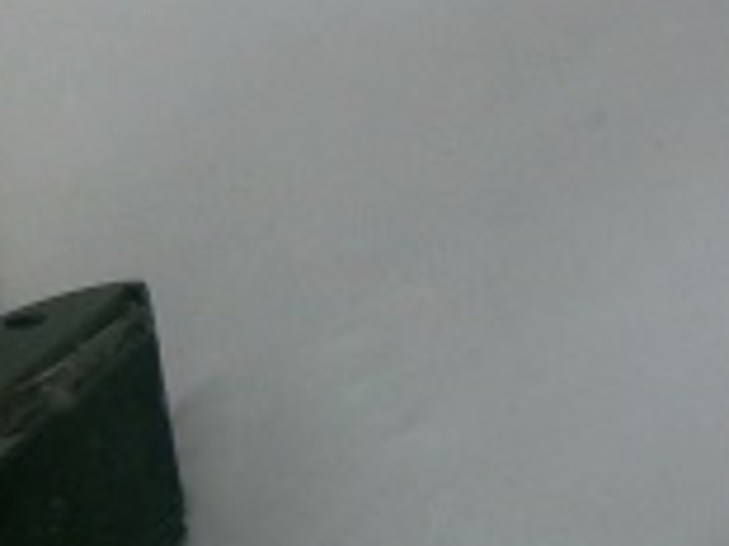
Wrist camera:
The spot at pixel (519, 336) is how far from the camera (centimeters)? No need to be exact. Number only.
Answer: 10
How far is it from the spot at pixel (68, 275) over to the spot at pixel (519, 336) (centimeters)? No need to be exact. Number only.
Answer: 4
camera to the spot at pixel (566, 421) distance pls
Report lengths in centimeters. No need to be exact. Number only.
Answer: 10
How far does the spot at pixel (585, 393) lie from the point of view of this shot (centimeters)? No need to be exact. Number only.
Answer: 10
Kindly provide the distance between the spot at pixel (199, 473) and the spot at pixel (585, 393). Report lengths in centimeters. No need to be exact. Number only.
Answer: 4
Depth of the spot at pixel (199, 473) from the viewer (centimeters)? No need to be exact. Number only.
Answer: 9
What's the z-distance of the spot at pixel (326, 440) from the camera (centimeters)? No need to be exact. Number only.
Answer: 9
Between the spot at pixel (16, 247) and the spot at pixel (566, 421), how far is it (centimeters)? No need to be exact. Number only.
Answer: 6
